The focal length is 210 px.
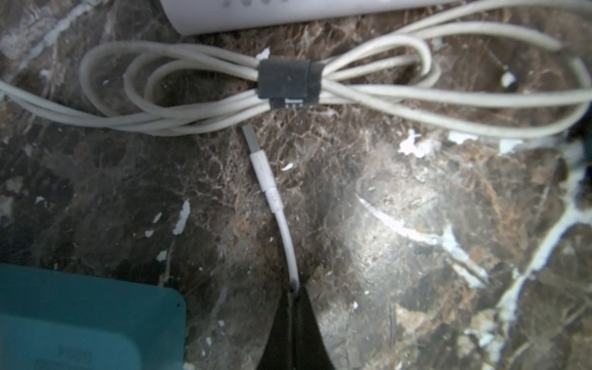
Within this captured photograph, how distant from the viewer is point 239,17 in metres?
0.083

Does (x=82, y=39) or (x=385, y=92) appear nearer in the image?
(x=385, y=92)

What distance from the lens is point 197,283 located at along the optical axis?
10.9 cm

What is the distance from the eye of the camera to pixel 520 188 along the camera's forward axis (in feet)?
0.312

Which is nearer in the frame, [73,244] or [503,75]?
[503,75]

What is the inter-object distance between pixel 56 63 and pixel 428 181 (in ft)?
0.643

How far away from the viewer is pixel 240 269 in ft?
0.352

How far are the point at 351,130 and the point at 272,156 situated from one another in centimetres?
4.0

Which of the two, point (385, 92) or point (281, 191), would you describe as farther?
point (281, 191)

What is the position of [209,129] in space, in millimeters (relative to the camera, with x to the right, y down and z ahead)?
(-37, -21, 95)

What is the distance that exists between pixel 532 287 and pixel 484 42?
10.8 cm

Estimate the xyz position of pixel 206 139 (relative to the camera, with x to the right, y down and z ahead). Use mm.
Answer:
(-42, -19, 104)

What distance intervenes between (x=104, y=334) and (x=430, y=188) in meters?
0.151

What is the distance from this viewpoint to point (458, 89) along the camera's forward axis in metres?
0.094

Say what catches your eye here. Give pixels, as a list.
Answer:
- cable (285,230)

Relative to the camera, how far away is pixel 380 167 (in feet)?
0.324

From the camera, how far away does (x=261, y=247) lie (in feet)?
0.347

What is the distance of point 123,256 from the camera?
0.112m
